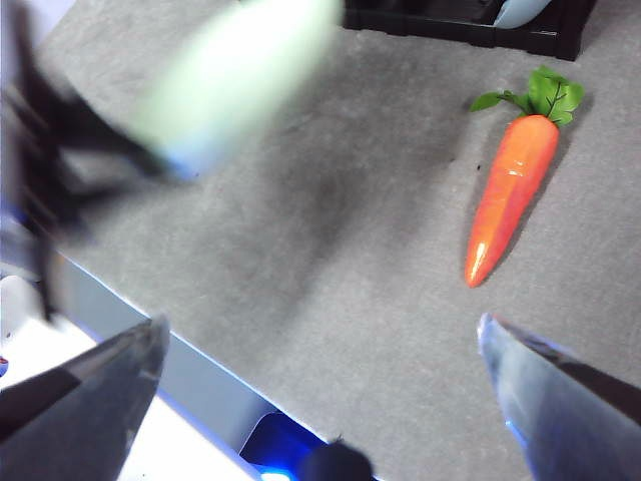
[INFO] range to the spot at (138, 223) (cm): 50.7
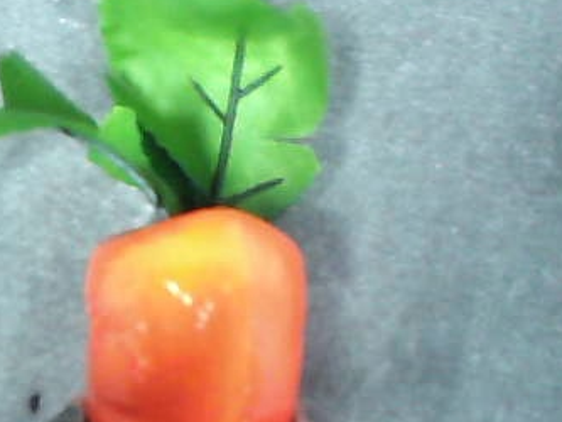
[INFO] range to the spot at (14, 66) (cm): 14.7
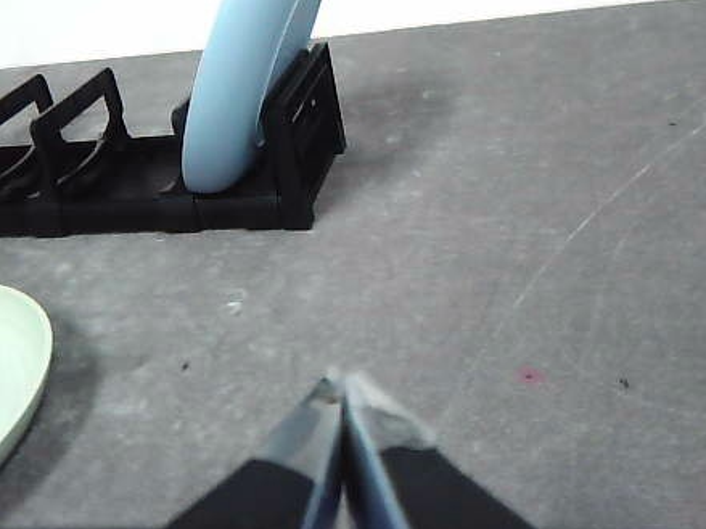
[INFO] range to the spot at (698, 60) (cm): 55.4
